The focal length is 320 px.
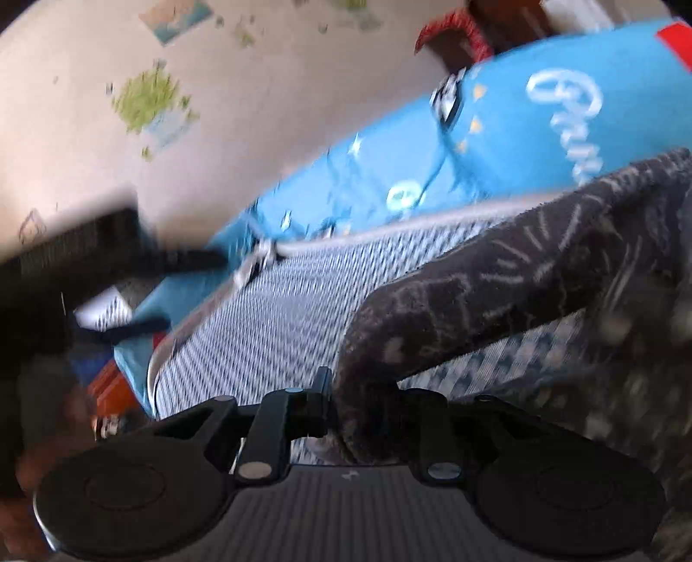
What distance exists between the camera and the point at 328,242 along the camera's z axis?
0.645 metres

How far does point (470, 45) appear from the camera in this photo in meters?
1.029

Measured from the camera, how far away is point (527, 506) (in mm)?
41

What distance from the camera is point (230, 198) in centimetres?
128.4

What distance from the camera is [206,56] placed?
1.061 m

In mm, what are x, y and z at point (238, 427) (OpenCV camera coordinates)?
(-30, 35, 80)

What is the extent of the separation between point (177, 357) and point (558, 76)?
3.064 feet

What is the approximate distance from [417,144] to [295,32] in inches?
54.58

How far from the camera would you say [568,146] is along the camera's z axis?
255 mm

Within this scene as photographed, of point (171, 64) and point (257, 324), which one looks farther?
point (171, 64)

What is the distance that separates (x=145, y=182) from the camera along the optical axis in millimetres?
1126

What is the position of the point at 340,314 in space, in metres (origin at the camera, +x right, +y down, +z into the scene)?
(-0.011, 0.018, 0.423)

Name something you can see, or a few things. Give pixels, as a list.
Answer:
- dark grey garment (510, 277)

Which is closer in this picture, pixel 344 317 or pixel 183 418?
pixel 183 418

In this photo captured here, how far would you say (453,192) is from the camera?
0.403 metres

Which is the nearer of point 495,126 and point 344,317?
point 495,126

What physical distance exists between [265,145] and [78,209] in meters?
0.926

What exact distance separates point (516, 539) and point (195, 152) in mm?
1497
